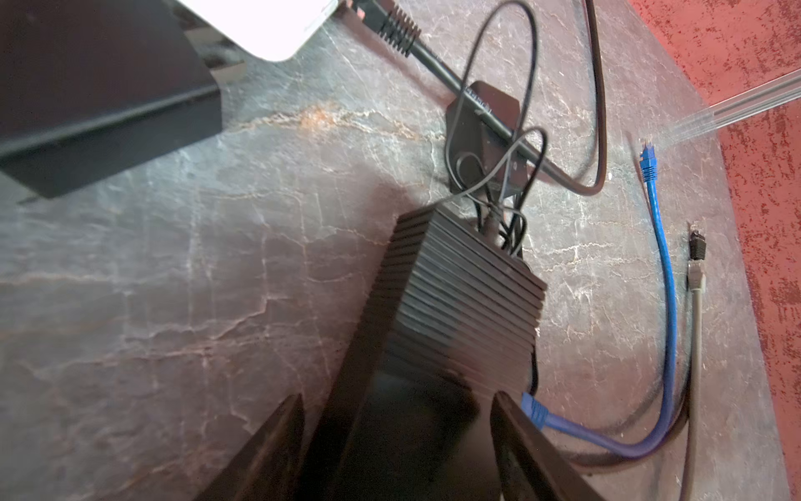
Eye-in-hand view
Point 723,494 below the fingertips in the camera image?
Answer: Yes.
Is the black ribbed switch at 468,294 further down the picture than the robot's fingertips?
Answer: No.
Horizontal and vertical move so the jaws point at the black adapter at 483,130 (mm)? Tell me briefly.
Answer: Just 44 mm to the right and 74 mm up.
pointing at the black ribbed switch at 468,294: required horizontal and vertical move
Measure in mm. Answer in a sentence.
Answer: Adjust 27 mm to the right and 28 mm up.
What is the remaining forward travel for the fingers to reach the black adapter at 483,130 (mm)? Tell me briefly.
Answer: Still 88 mm.
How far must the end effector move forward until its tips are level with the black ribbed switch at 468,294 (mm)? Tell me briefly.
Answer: Approximately 22 mm.
